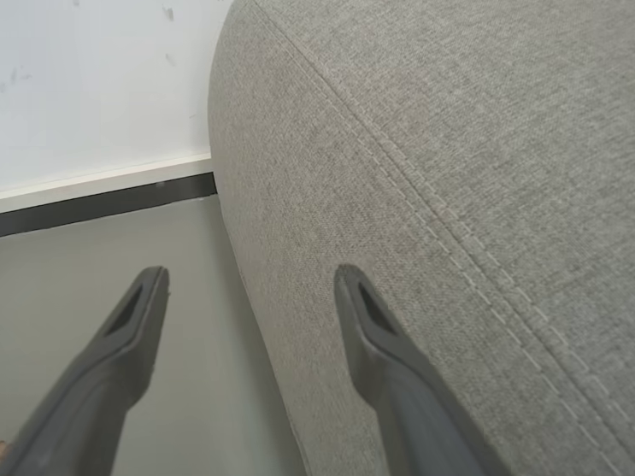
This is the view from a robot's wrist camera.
real distance the point at (536, 85) to the point at (573, 142) - 2.9 centimetres
distance camera to the point at (536, 85) - 15.0 centimetres
the point at (369, 117) camera range - 17.1 centimetres
deeper object, the point at (229, 416) vs the point at (573, 142) - The point at (229, 416)
nearest pick (the point at (567, 355), the point at (214, 280)) - The point at (567, 355)
the point at (593, 226) observed depth - 11.7 centimetres
d(the point at (214, 280), the point at (229, 416)) - 16.9 centimetres
